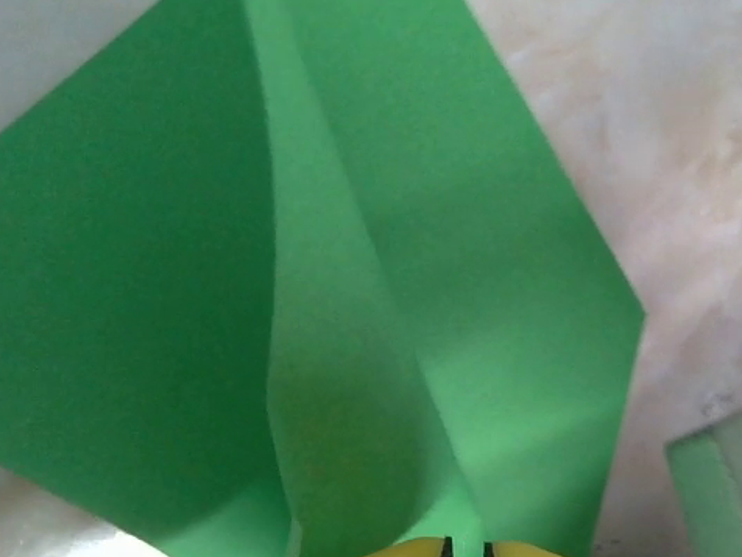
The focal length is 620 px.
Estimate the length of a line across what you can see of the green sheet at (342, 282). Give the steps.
True size ≈ 13.3 cm
Opposite edges: (29, 112), (617, 432)
Size in the image = √((617 - 29)² + (432 - 112)²) = 669 px
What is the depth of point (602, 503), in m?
0.162
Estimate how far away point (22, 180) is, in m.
0.077
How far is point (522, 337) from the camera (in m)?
0.130
